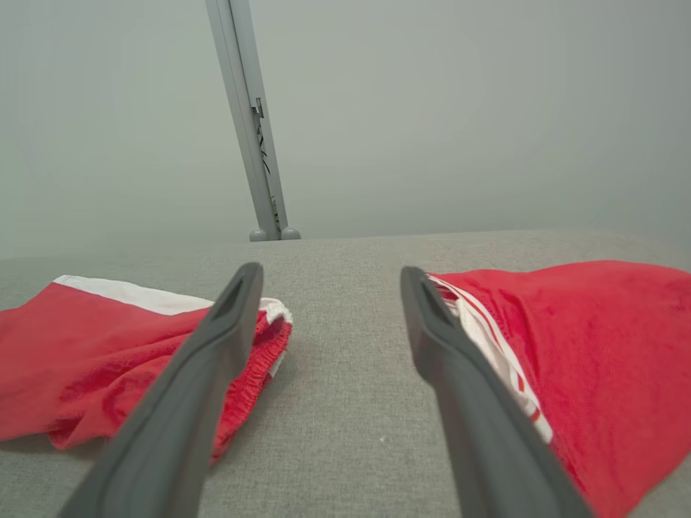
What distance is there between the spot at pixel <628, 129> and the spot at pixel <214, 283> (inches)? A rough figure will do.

27 inches

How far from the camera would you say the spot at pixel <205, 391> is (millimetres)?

67 millimetres

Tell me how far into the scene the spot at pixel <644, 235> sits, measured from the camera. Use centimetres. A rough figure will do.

42 centimetres

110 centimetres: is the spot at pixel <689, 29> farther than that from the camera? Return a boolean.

false

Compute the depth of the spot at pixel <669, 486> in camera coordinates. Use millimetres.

177 millimetres

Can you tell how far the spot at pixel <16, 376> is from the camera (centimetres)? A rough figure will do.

21 centimetres

